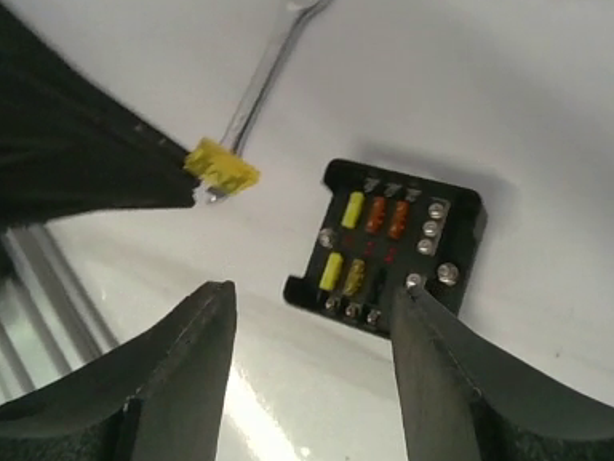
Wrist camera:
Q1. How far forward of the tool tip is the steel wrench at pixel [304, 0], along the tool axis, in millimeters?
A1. About 298 millimeters.

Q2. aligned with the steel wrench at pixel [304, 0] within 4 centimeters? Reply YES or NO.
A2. NO

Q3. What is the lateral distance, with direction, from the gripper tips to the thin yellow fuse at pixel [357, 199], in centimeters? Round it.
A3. Close to 2 centimeters to the right.

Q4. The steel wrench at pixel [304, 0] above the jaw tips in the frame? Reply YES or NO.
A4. YES.

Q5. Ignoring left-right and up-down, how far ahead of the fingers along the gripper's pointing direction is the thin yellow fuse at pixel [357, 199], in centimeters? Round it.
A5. 14 centimeters forward.

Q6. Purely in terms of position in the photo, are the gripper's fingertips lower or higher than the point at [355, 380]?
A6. In the photo, the gripper's fingertips appear higher than the point at [355, 380].

